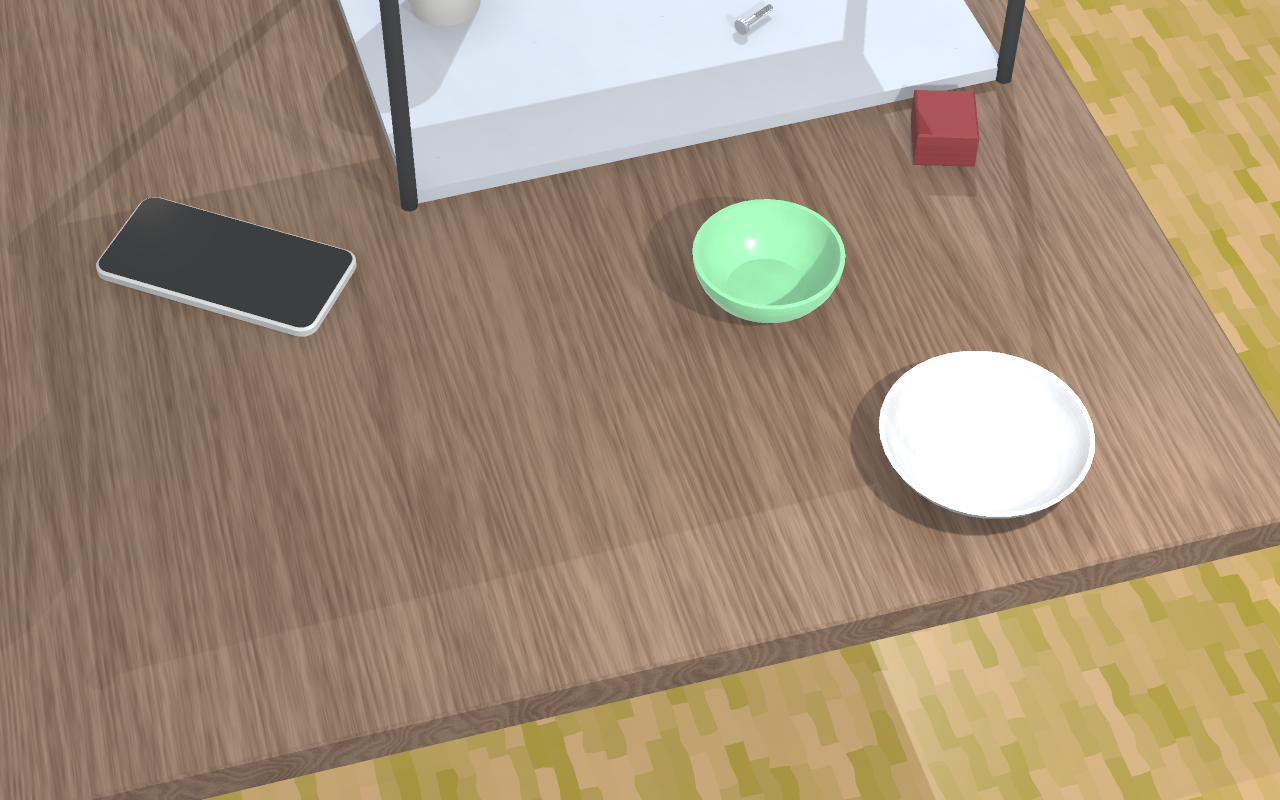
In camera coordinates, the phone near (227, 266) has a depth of 1.45 metres.
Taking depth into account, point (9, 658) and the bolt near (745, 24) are 0.69 metres apart.
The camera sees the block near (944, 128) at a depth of 1.51 metres.
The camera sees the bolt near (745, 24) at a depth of 1.59 metres.
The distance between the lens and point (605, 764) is 1.91 metres.
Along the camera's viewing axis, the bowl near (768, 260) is 1.46 metres out.
